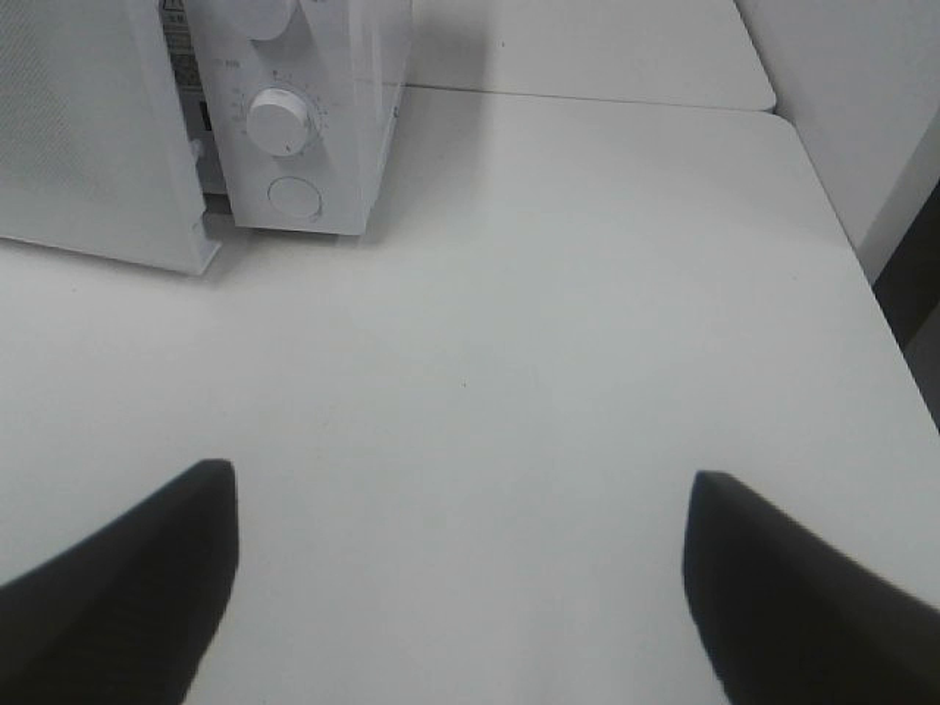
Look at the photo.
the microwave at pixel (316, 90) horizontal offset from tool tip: Left: 3.3 inches.
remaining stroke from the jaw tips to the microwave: 14.2 inches.
